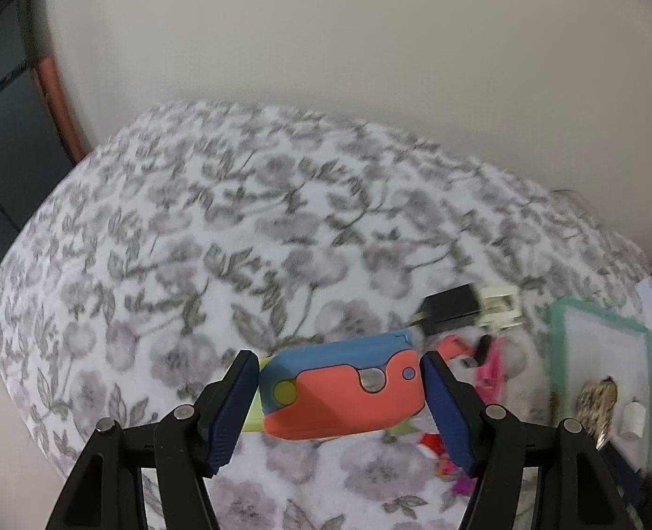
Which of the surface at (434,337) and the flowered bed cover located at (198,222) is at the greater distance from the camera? The flowered bed cover located at (198,222).
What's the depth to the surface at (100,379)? About 21.9 cm.
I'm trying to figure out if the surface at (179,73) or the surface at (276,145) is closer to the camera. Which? The surface at (276,145).
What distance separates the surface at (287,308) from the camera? About 27.4 cm.
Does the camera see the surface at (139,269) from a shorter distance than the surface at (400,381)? No.
